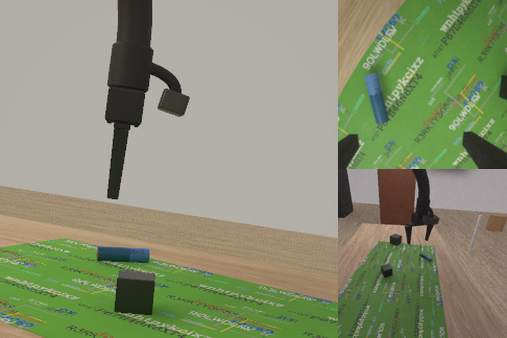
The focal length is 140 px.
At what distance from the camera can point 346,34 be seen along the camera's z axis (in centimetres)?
17.1

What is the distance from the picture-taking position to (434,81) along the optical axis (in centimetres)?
19.2

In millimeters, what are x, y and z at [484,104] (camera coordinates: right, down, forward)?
(95, 28, 204)

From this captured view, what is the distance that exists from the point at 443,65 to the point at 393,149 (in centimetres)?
14.3

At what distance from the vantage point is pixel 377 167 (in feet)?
0.656

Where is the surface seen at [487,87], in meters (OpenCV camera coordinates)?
(0.099, 0.003, 0.202)

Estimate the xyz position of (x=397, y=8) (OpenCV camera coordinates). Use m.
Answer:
(-0.032, -0.104, 0.174)

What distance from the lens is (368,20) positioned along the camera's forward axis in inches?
6.77

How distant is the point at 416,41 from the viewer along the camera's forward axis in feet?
0.599

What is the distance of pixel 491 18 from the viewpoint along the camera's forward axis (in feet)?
0.620

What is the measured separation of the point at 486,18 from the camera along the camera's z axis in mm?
188

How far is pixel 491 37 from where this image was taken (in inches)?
7.58

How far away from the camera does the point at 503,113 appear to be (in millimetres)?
211
